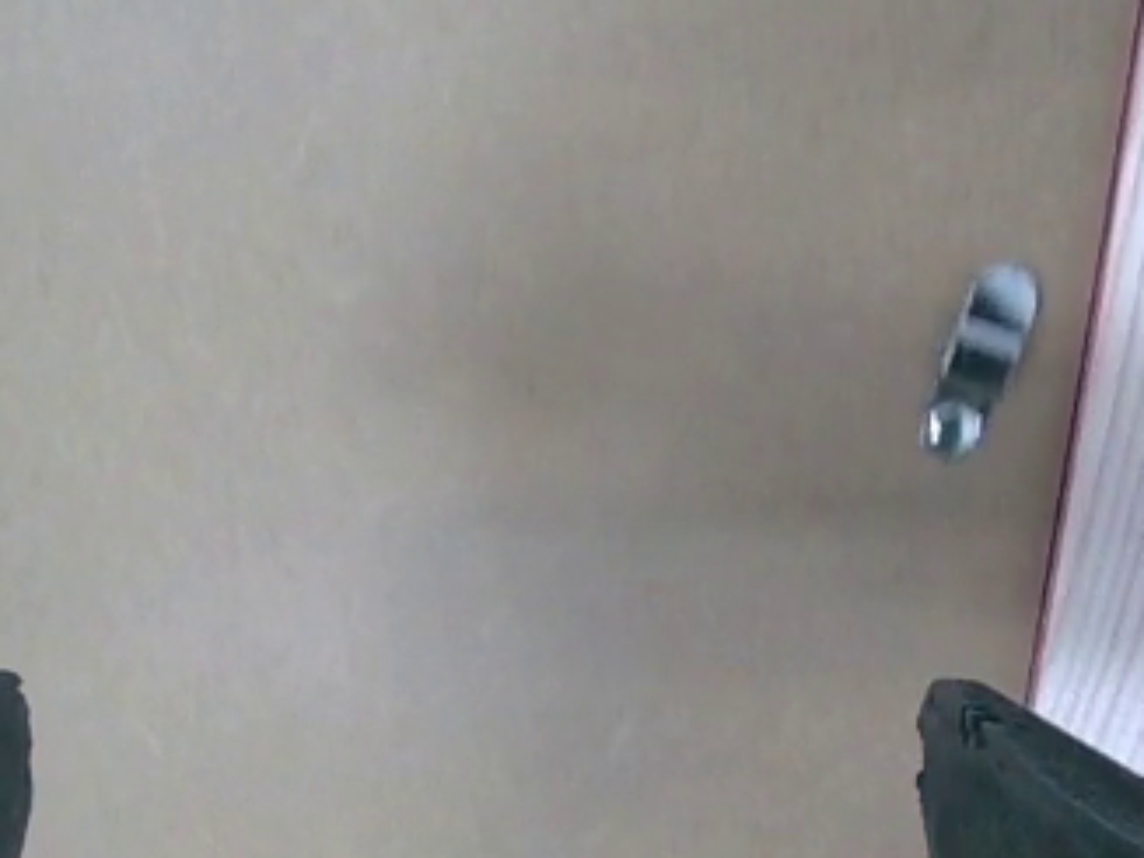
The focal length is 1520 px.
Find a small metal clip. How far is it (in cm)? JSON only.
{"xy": [984, 348], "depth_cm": 19.4}
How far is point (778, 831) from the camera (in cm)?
21.9
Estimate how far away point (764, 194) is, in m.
0.196
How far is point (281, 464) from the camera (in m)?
0.222
